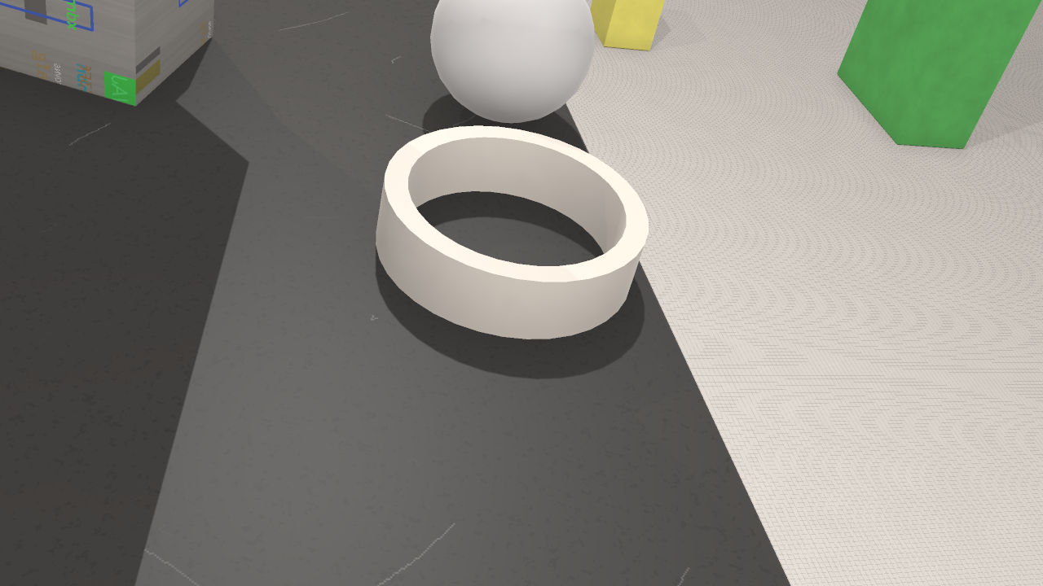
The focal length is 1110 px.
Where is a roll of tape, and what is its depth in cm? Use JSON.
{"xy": [493, 282], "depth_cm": 34.4}
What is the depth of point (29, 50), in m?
0.41
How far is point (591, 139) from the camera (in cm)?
232.7
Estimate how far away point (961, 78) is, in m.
2.51
